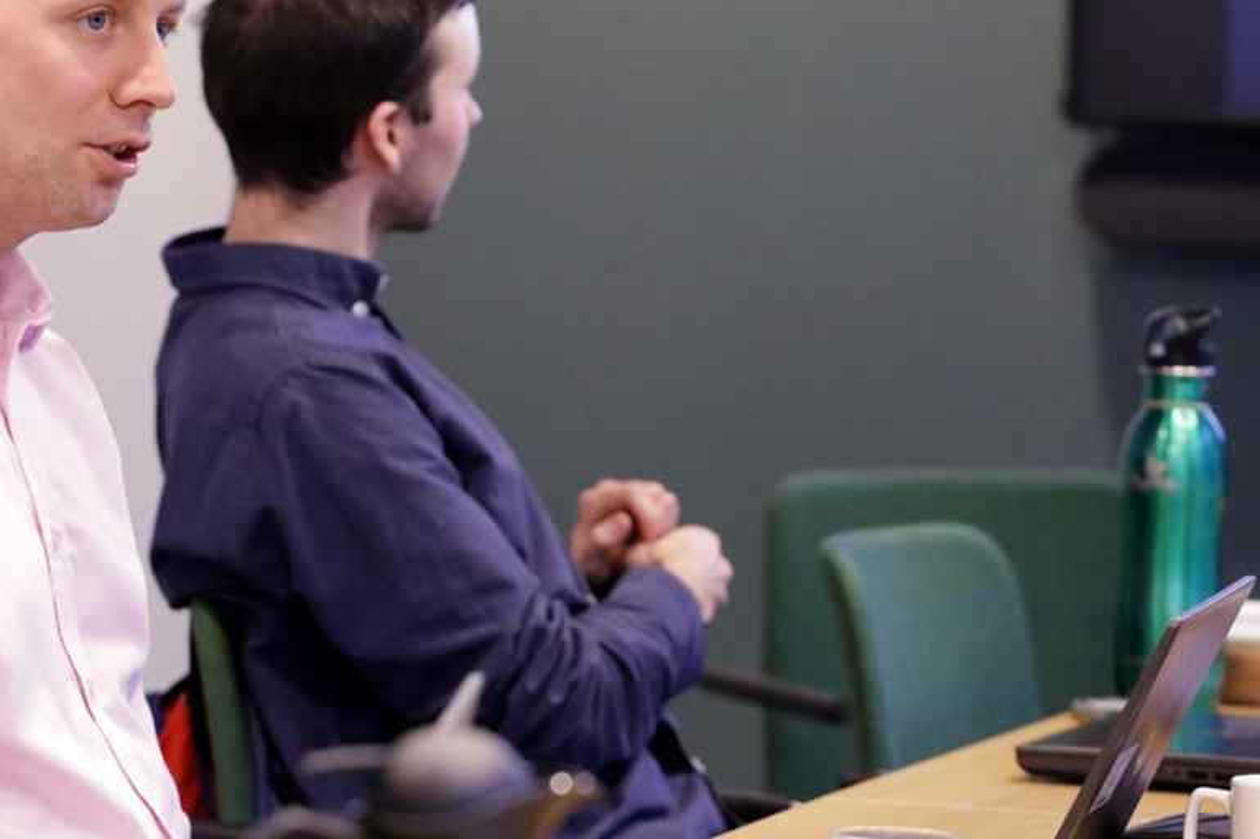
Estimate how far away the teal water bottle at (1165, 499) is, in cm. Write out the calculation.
Opposite edges: (1145, 317), (1135, 684)
Actual size ≈ 23.5 cm
Size in pixels = √((1145 - 1135)² + (684 - 317)²) = 367 px
Focal length ≈ 6400 px
Depth = focal length × actual size / size in pixels = 6400 × 23.5 / 367 = 409.8 cm
